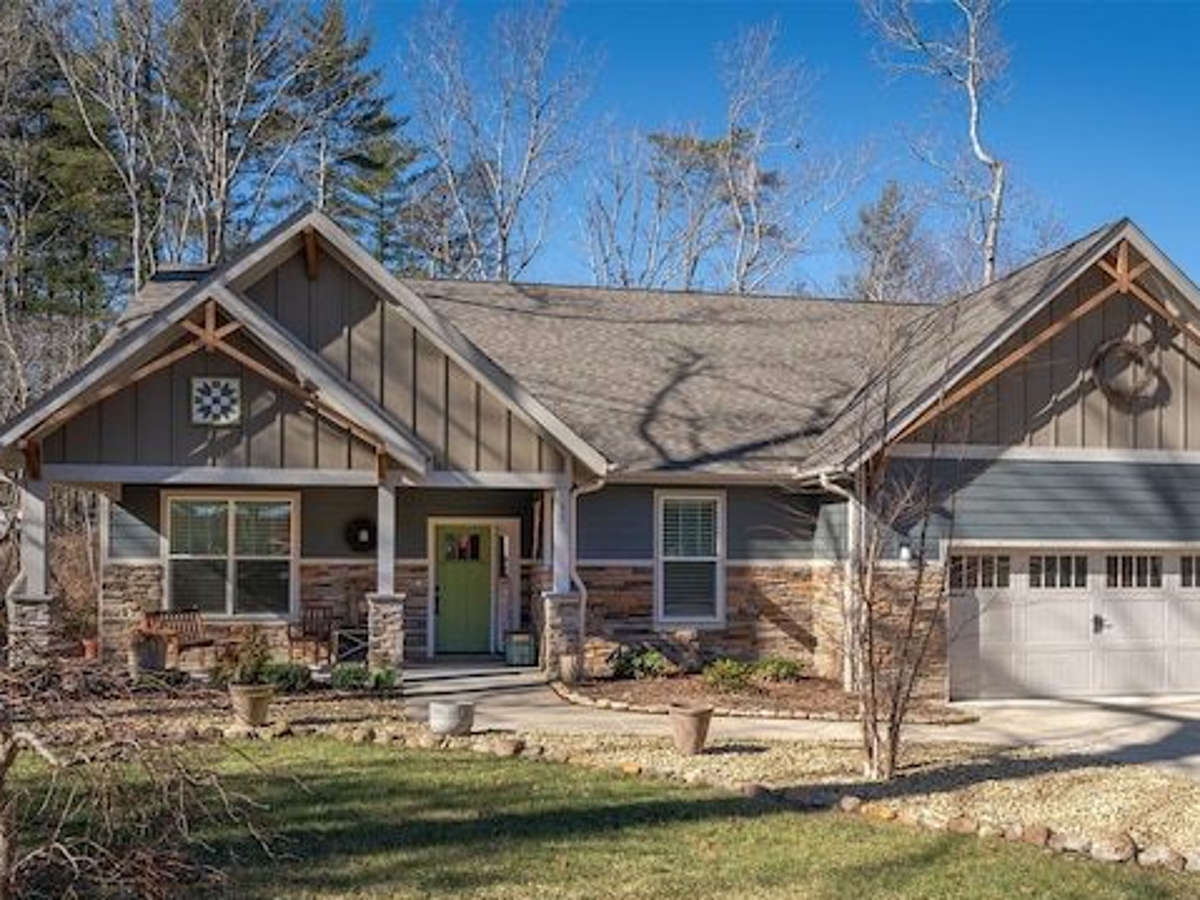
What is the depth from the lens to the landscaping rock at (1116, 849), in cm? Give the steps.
Opposite edges: (1089, 849), (1137, 849)
Actual size across the line of sight: about 31.4 cm
Apparent size = 1137 - 1089 = 48 px
Focal length: about 1090 px
Distance = focal length * actual size / apparent size = 1090 * 31.4 / 48 = 713.0 cm
